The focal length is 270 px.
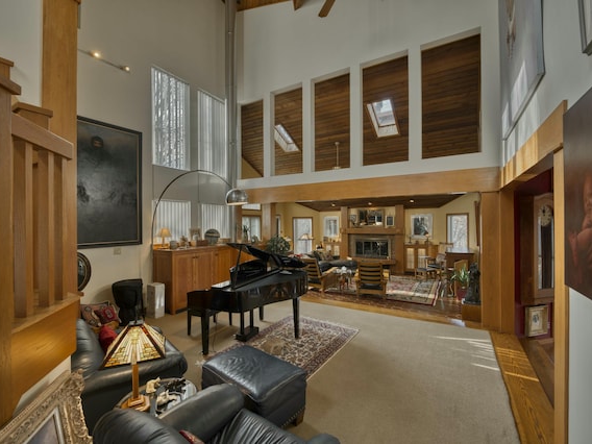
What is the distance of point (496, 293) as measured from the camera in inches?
170

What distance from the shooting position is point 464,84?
577 cm

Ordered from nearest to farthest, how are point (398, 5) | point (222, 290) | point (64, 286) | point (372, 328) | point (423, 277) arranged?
point (64, 286) < point (222, 290) < point (372, 328) < point (398, 5) < point (423, 277)

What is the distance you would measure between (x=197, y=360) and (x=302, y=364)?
1.28 meters

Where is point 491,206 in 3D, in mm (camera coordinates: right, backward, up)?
(3113, -4364, 241)

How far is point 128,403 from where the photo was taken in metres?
1.71

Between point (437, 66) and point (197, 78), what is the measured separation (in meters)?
5.27

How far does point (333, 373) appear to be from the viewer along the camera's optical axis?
3080 mm

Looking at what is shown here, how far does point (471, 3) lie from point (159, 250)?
6.97 m

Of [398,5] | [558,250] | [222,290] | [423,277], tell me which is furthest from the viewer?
[423,277]

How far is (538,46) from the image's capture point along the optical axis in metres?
2.05

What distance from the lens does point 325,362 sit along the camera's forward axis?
10.9 feet

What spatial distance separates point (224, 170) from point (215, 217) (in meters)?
1.23

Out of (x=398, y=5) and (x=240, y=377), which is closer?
(x=240, y=377)

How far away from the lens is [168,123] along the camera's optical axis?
228 inches

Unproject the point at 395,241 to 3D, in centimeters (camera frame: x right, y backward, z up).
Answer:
(369, -1016, -71)

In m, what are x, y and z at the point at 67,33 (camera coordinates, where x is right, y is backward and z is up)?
(-1.34, -1.60, 1.11)

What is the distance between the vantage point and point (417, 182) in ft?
16.4

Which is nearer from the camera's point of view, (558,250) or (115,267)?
(558,250)

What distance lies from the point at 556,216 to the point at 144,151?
5.96 m

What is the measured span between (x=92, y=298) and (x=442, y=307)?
666 centimetres

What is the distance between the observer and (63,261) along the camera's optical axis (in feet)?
3.66

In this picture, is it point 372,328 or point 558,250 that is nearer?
point 558,250
